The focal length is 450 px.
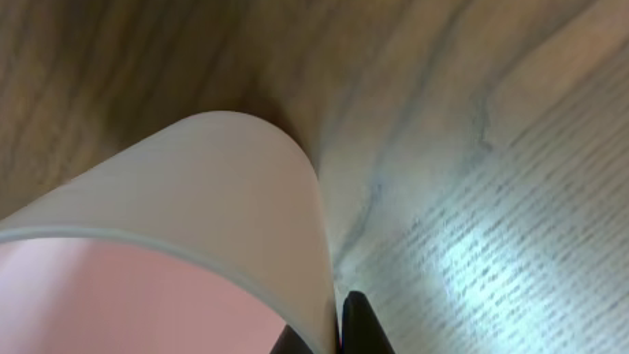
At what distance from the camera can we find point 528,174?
0.481 feet

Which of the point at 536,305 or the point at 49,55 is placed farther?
the point at 536,305

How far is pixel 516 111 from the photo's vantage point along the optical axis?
0.138 m

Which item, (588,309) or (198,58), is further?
(588,309)

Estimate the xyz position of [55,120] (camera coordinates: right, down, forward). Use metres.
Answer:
(-0.083, -0.018, 0.144)

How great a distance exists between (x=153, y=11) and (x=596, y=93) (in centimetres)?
13.8

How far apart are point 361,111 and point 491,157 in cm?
4.6

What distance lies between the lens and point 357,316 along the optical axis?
0.083 meters

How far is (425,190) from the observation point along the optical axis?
150 millimetres

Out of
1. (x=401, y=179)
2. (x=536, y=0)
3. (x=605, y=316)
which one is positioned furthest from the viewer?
(x=605, y=316)

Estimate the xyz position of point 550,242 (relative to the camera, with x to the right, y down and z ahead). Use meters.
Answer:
(0.085, 0.024, 0.157)

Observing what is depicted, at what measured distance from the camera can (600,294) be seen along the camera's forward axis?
165mm

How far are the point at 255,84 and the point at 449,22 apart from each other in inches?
2.41

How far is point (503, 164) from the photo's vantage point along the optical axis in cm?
14.5

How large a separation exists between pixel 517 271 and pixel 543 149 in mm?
48

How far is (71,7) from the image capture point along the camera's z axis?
0.427ft

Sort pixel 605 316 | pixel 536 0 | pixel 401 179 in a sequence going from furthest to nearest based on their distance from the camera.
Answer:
pixel 605 316
pixel 401 179
pixel 536 0

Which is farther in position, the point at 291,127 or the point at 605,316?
the point at 605,316

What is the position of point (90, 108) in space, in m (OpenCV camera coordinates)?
(-0.071, -0.022, 0.142)

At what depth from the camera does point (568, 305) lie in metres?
0.167

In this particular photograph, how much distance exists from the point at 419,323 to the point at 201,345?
8.6 centimetres

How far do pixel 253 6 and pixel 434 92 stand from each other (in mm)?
60

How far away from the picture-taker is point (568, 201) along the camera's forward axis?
0.492 ft
